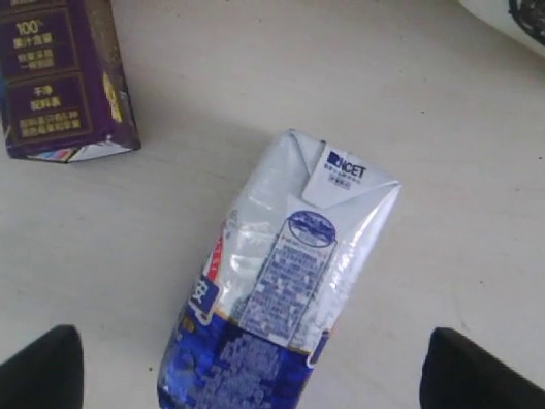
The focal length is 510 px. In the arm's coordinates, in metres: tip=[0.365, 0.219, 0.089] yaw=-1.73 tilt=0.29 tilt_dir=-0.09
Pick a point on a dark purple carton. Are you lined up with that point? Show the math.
Dark purple carton: at (52, 77)
Spot straight below the gripper: (260, 317)
Offset right in the image ≈ -0.066 m
Offset up in the image ≈ 0.073 m
Image right, in the arm's axes = (cos(yaw), sin(yaw)) = (cos(-1.73), sin(-1.73)) = (-0.159, -0.987)
Image up, in the arm's axes = (-sin(yaw), cos(yaw)) = (0.987, -0.159)
Move = offset right × image right + offset up × image up = -0.066 × (-0.159, -0.987) + 0.073 × (0.987, -0.159) = (0.083, 0.054) m
New position = tip + move = (0.365, 0.219) + (0.083, 0.054) = (0.448, 0.273) m
Distance to move = √(0.083² + 0.054²) = 0.099 m
Lined up (within 0.02 m)? 0.099 ≥ 0.02, so no
